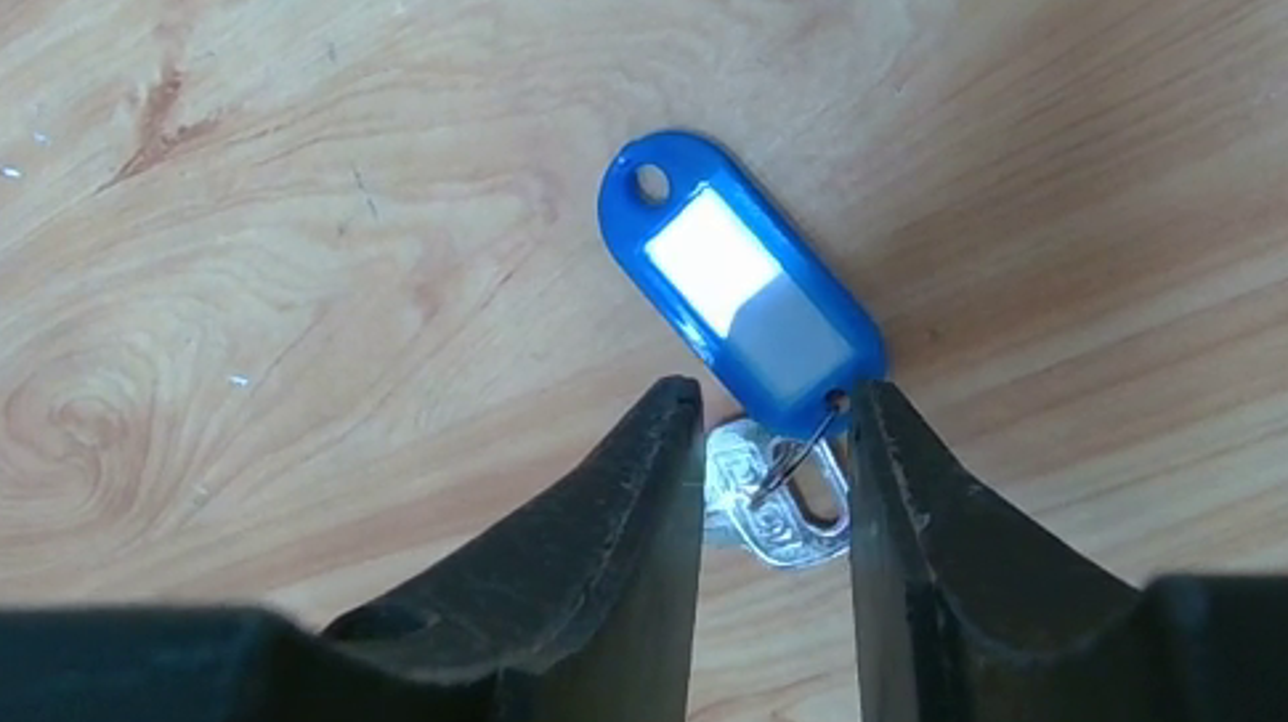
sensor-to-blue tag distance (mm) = 153
